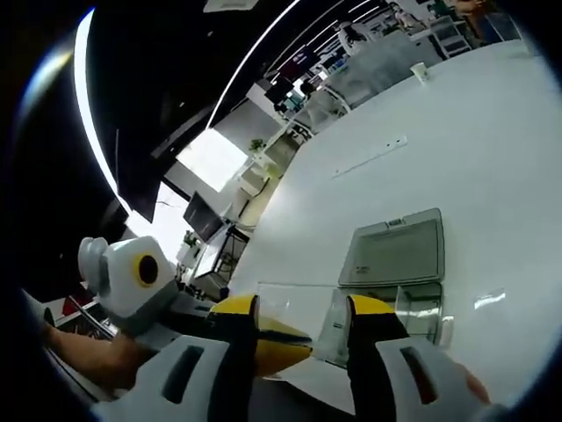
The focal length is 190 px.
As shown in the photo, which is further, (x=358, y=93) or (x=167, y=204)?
(x=167, y=204)

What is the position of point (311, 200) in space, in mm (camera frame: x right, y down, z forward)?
(52, -48, 628)

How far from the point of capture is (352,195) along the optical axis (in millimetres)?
458

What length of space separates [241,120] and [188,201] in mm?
4972

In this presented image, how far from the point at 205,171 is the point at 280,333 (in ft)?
15.655

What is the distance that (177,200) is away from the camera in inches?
134.78

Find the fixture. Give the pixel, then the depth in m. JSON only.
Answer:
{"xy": [395, 259], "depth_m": 0.242}

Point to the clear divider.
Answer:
(299, 321)

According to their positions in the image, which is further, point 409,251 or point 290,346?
point 409,251

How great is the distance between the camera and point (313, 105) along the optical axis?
1954 mm

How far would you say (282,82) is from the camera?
3.118 meters

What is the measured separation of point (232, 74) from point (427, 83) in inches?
173.90

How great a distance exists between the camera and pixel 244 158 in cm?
477.7

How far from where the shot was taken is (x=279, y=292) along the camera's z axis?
0.442 m

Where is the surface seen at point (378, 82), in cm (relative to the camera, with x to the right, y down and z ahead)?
(48.6, -77.4, 80.2)

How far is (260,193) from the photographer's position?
4499mm

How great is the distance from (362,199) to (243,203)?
175.15 inches

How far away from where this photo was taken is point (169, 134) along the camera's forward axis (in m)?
3.037

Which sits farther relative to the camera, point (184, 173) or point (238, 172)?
point (238, 172)
